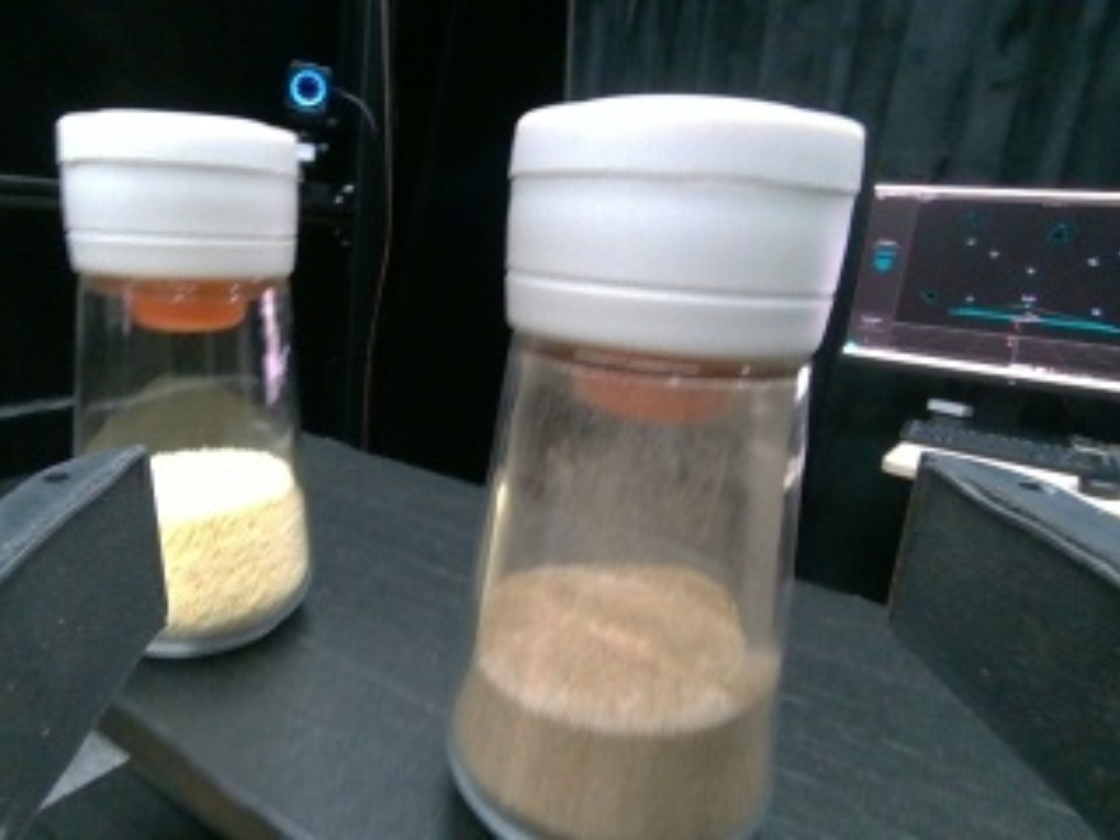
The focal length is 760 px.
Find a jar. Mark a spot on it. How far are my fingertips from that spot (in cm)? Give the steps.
Where the fingertips would meet: pixel (517, 463), depth ≈ 11.2 cm
Jar: pixel (176, 180), depth ≈ 16.6 cm
Ahead = object depth - fingertip depth = 16.6 - 11.2 = 5.4 cm
Right of the fingertips ≈ -7.0 cm
Down from the fingertips ≈ -5.9 cm
Straight-line distance = √(ahead² + right² + down²) = √(5.4² + (-7.0)² + (-5.9)²) = 10.6 cm
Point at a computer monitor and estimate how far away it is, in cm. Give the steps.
Pixel: (1027, 288)
Edges: (1020, 383), (1049, 189)
Size in the image = √((1049 - 1020)² + (383 - 189)²) = 196 px
True size ≈ 44.6 cm
Distance = focal length · true size / size in the image = 760 · 44.6 / 196 = 172.9 cm
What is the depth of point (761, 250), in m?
0.109
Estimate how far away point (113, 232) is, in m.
0.168
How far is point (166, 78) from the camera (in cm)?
105.8
